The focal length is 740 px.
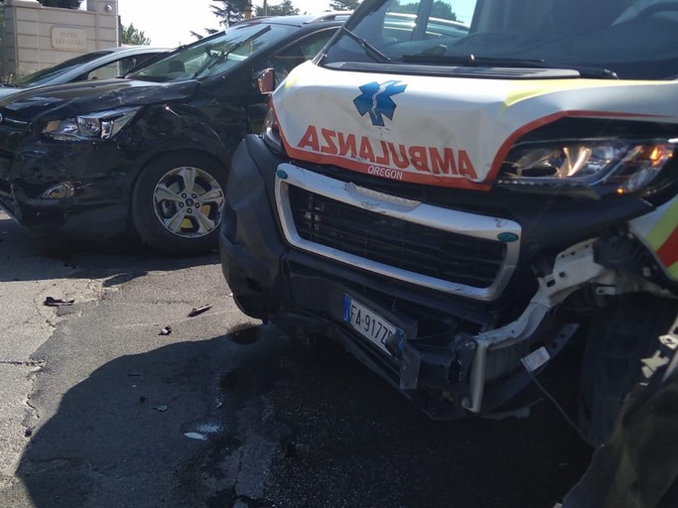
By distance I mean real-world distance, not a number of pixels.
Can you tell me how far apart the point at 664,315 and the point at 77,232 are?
461 centimetres

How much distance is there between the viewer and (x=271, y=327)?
486 cm

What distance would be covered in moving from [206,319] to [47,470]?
1863 millimetres

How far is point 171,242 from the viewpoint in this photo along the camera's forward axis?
6103mm

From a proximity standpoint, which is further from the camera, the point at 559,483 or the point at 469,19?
the point at 469,19

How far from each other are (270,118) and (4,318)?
2.40 m

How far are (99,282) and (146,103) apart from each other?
1.46 metres

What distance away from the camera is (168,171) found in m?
5.99

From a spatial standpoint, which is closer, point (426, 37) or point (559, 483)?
point (559, 483)

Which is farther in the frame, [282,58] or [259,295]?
[282,58]

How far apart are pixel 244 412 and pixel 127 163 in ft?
9.33

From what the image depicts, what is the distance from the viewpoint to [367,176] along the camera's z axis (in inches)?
122

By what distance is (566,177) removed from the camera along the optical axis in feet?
8.43

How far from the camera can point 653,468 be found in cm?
212

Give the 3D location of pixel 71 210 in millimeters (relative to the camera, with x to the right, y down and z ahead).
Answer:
(-2086, -337, 5738)

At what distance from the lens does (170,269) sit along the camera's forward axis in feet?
19.6

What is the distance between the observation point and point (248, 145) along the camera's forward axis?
3.78 metres

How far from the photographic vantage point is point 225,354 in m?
4.43

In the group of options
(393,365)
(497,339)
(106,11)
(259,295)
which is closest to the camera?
(497,339)

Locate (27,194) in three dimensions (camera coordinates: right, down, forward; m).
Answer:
(-2.40, -0.46, 5.66)

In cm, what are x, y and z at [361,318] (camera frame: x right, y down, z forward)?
(10, 28, 315)

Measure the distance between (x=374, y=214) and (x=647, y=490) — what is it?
149cm

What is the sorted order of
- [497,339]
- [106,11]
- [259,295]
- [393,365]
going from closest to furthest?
[497,339], [393,365], [259,295], [106,11]
